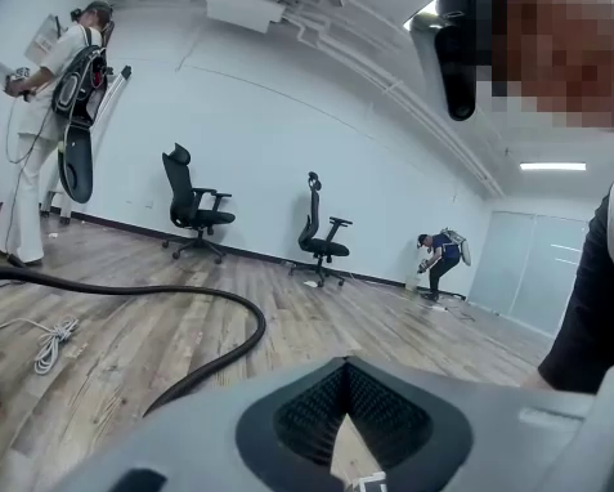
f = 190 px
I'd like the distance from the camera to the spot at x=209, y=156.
Somewhere near 7.1 feet.
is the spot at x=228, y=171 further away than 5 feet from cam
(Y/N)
Y
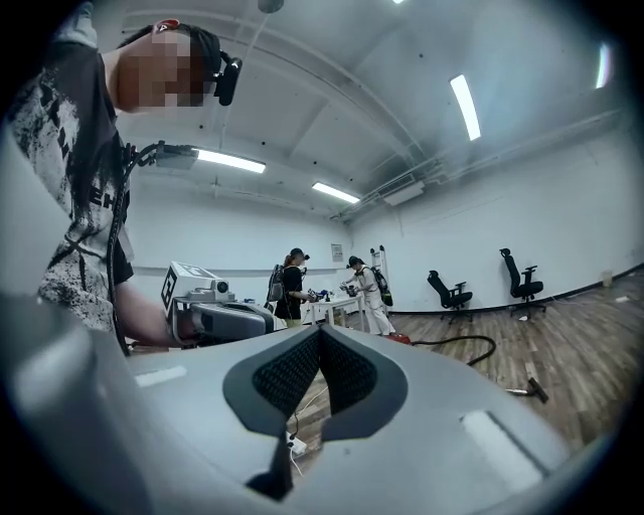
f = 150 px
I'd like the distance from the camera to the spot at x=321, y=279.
Somewhere near 13.5 feet.
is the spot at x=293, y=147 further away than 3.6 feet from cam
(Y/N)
Y
